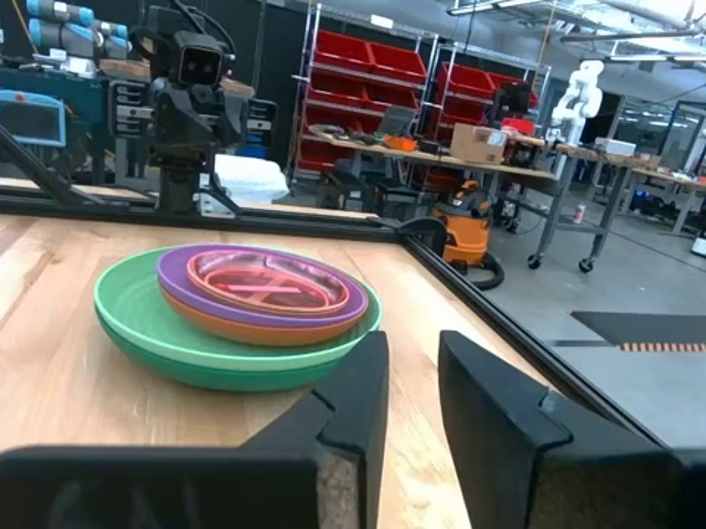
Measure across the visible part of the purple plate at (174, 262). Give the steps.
Actual size ~ 18.6 cm
Edges: (158, 272), (366, 302)
Apparent size = sqrt((366 - 158)**2 + (302 - 272)**2) = 210 px
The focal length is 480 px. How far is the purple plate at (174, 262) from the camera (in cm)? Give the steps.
Depth = focal length * actual size / apparent size = 480 * 18.6 / 210 = 42.5 cm
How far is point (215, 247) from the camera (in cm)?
49.5
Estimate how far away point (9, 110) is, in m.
2.170
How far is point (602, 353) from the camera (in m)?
2.594
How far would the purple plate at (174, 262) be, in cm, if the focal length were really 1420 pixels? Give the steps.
Depth = focal length * actual size / apparent size = 1420 * 18.6 / 210 = 125.8 cm
